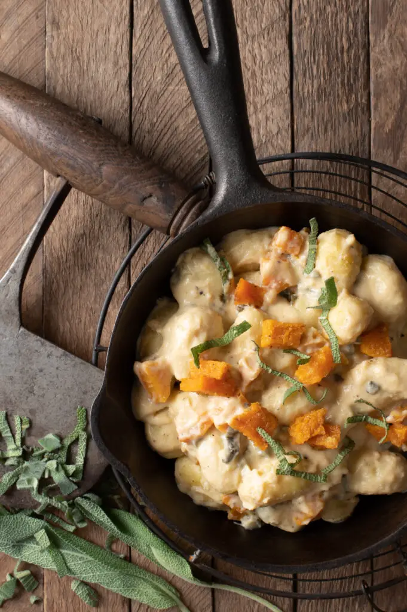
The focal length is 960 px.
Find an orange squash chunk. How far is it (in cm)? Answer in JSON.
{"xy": [209, 386], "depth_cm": 48.5}
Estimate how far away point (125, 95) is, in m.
0.601
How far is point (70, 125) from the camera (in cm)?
55.5
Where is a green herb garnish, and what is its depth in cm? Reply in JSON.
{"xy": [290, 466], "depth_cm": 48.0}
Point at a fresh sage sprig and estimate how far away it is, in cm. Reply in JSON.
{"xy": [288, 379], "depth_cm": 48.6}
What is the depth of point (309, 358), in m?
0.483
